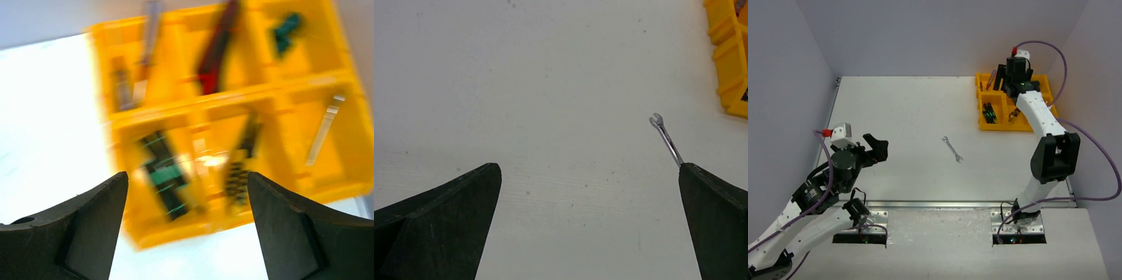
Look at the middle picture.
How much farther forward along the gripper's pointing direction is the silver wrench at x=666, y=137 than the fingertips in cm? Answer in JSON.
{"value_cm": 25.0}
Which way must you shift to be aligned with the silver wrench at x=666, y=137: left or right? Answer in JSON.
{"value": "right"}
